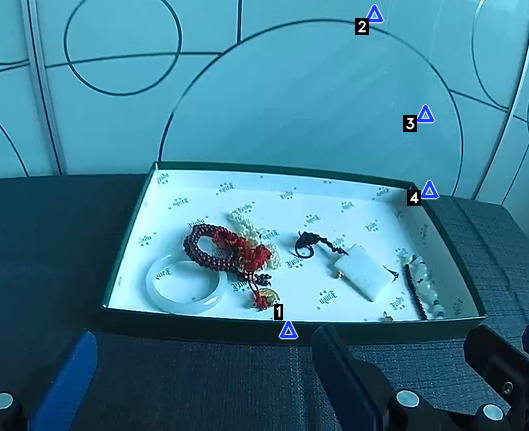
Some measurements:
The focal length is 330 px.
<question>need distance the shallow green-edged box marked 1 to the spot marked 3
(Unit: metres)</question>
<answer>0.390 metres</answer>
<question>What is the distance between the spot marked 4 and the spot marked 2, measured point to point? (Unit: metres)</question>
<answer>0.305 metres</answer>
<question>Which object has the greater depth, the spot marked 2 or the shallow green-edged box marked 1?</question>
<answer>The spot marked 2</answer>
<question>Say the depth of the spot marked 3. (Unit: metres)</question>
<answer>0.438 metres</answer>
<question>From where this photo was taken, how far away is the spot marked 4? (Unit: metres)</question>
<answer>0.525 metres</answer>
